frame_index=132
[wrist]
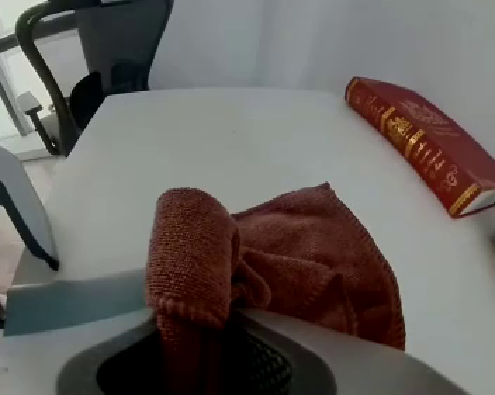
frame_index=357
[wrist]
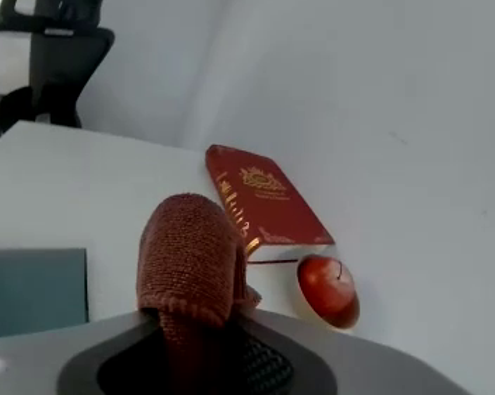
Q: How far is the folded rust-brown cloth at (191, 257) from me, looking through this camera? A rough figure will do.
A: Approx. 82 mm.
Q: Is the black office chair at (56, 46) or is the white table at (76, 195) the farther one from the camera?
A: The black office chair.
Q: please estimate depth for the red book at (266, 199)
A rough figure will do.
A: Approx. 386 mm.
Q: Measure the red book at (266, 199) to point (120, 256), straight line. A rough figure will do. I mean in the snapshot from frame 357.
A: Approx. 259 mm.
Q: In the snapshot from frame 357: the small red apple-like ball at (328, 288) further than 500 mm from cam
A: No.
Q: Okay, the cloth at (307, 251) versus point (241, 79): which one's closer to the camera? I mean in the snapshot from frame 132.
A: The cloth at (307, 251).
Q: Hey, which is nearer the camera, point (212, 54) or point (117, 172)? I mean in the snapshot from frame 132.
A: Point (117, 172).
